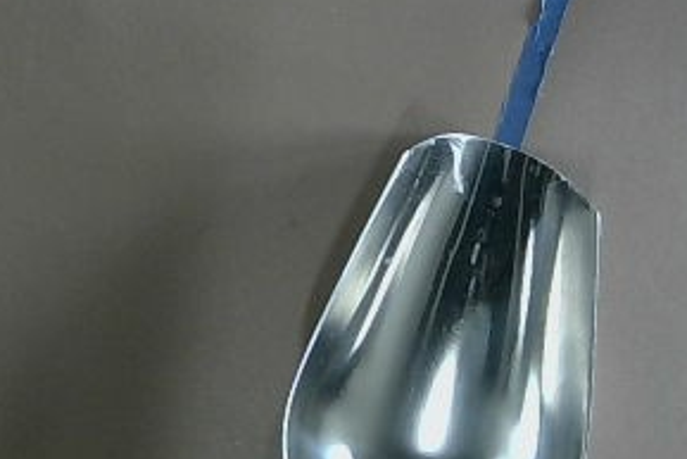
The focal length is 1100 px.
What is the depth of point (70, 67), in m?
0.386
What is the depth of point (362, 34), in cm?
38.4
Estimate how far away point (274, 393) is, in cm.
38.9
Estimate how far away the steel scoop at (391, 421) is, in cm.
37.9
